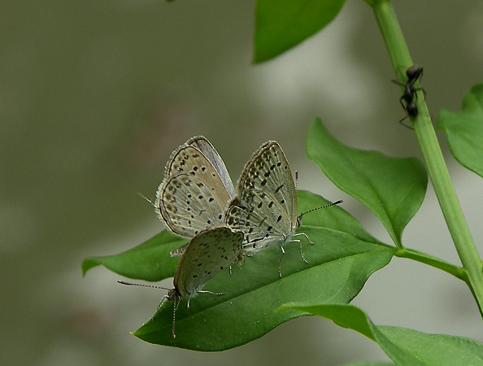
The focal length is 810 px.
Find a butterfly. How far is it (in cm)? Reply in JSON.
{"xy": [267, 202], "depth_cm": 9.7}
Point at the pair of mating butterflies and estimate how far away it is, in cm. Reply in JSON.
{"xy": [224, 211], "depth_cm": 9.7}
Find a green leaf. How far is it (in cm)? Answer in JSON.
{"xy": [268, 289], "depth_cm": 8.5}
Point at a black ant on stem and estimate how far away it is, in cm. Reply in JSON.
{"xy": [411, 92], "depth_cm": 9.6}
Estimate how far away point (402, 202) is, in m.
0.092
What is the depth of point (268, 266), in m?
0.087
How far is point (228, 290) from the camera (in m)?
0.085
